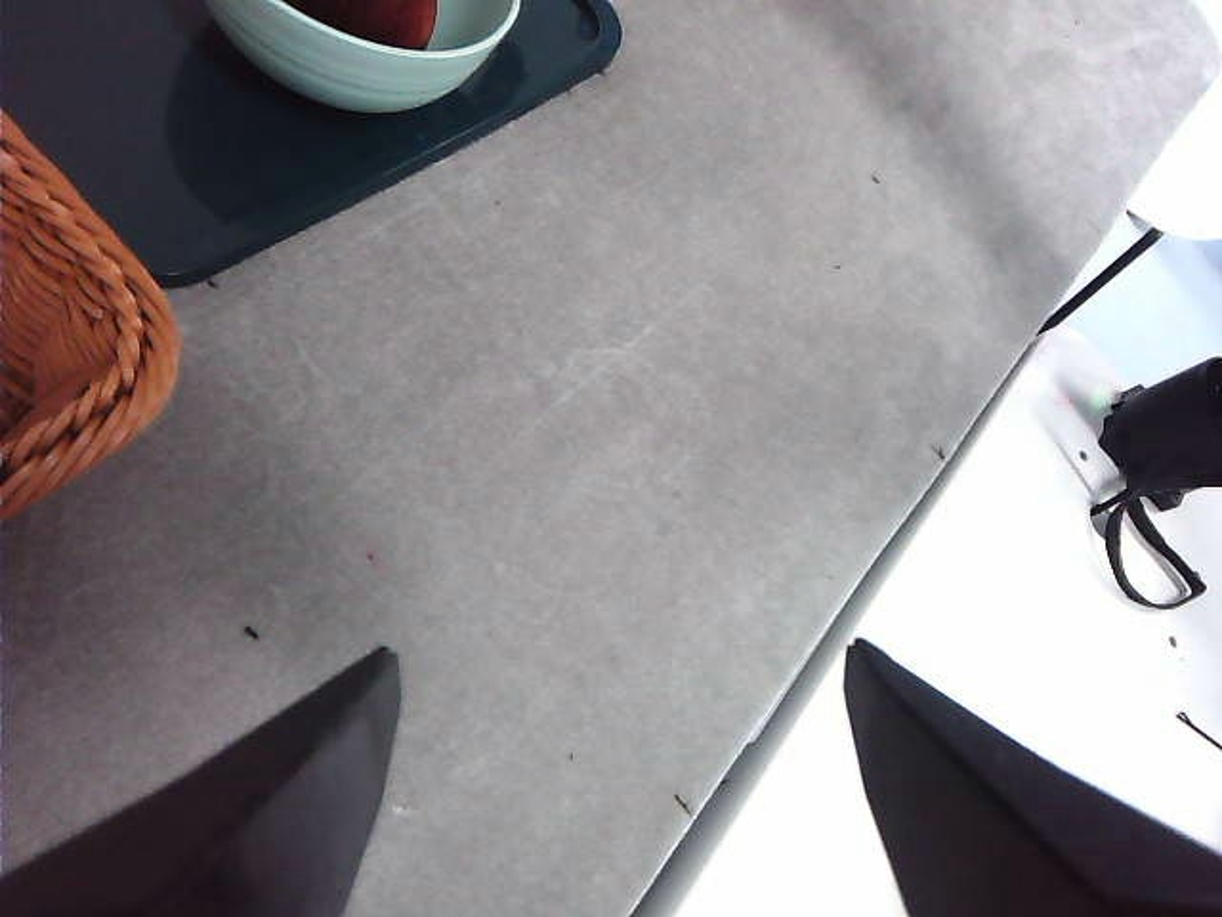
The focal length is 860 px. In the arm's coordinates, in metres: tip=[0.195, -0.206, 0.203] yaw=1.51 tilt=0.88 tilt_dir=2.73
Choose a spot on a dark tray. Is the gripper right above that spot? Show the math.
Dark tray: pixel (205, 163)
Spot straight below the gripper: (414, 788)
Offset right in the picture ≈ -0.098 m
Offset up in the picture ≈ 0.205 m
Picture right, in the arm's axes = (cos(yaw), sin(yaw)) = (cos(1.51), sin(1.51)) = (0.061, 0.998)
Picture up, in the arm's axes = (-sin(yaw), cos(yaw)) = (-0.998, 0.061)
Move = offset right × picture right + offset up × picture up = -0.098 × (0.061, 0.998) + 0.205 × (-0.998, 0.061) = (-0.211, -0.085) m
New position = tip + move = (0.195, -0.206) + (-0.211, -0.085) = (-0.016, -0.291) m
Distance to move = √((-0.211)² + (-0.085)²) = 0.227 m
Lined up (within 0.02 m)? 0.227 ≥ 0.02, so no
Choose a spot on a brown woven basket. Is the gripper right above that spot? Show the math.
Brown woven basket: pixel (90, 342)
Spot straight below the gripper: (414, 788)
Offset right in the picture ≈ -0.106 m
Offset up in the picture ≈ 0.104 m
Picture right, in the arm's axes = (cos(yaw), sin(yaw)) = (cos(1.51), sin(1.51)) = (0.061, 0.998)
Picture up, in the arm's axes = (-sin(yaw), cos(yaw)) = (-0.998, 0.061)
Move = offset right × picture right + offset up × picture up = -0.106 × (0.061, 0.998) + 0.104 × (-0.998, 0.061) = (-0.110, -0.099) m
New position = tip + move = (0.195, -0.206) + (-0.110, -0.099) = (0.085, -0.305) m
Distance to move = √((-0.110)² + (-0.099)²) = 0.148 m
Lined up (within 0.02 m)? 0.148 ≥ 0.02, so no
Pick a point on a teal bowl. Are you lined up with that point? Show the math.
Teal bowl: pixel (329, 65)
Spot straight below the gripper: (414, 788)
Offset right in the picture ≈ -0.060 m
Offset up in the picture ≈ 0.218 m
Picture right, in the arm's axes = (cos(yaw), sin(yaw)) = (cos(1.51), sin(1.51)) = (0.061, 0.998)
Picture up, in the arm's axes = (-sin(yaw), cos(yaw)) = (-0.998, 0.061)
Move = offset right × picture right + offset up × picture up = -0.060 × (0.061, 0.998) + 0.218 × (-0.998, 0.061) = (-0.221, -0.047) m
New position = tip + move = (0.195, -0.206) + (-0.221, -0.047) = (-0.026, -0.253) m
Distance to move = √((-0.221)² + (-0.047)²) = 0.226 m
Lined up (within 0.02 m)? 0.226 ≥ 0.02, so no
